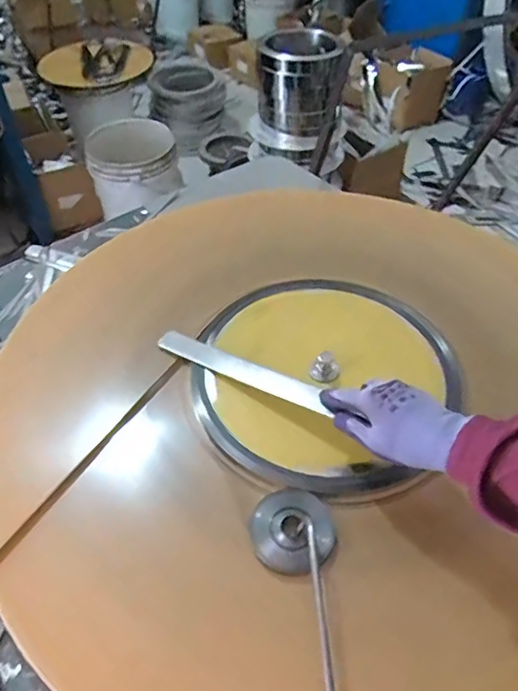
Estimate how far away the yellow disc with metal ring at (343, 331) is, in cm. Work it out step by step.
Opposite edges: (191, 390), (464, 390)
Physical size ≈ 33.3 cm
Apparent size = 464 − 191 = 273 px
Focal length ≈ 530 px
Distance = focal length × physical size ÷ apparent size = 530 × 33.3 ÷ 273 = 64.6 cm
